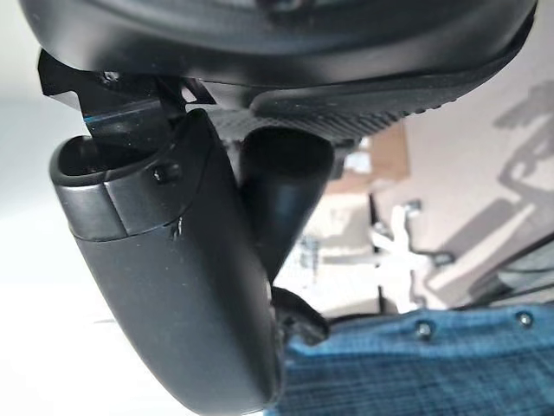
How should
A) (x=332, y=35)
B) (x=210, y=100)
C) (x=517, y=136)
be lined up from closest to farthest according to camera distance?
(x=332, y=35)
(x=210, y=100)
(x=517, y=136)

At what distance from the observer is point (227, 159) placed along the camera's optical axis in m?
0.07

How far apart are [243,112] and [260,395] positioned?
0.299 feet

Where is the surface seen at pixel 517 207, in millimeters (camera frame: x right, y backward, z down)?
(656, -711, -26)

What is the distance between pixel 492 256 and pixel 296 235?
94.8cm

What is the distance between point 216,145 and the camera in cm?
6.3

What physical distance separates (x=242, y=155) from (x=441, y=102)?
5.2cm

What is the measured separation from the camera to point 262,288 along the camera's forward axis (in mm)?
81

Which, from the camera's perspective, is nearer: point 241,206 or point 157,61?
point 157,61

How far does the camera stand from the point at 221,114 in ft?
0.24

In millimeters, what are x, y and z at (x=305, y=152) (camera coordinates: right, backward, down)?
(9, -75, -19)

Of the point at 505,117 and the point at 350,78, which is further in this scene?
the point at 505,117

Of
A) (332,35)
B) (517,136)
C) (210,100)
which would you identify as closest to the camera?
(332,35)

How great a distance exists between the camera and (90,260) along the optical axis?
62 mm

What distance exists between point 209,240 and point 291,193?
0.03m

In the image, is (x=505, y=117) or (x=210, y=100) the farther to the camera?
(x=505, y=117)

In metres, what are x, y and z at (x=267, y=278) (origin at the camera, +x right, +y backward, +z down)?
(-0.003, -0.087, 0.021)

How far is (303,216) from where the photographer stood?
0.264 feet

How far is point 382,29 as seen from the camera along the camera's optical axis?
42mm

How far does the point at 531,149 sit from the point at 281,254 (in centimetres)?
89.4

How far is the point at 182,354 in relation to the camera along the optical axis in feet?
0.25

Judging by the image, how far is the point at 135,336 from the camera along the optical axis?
0.07 meters
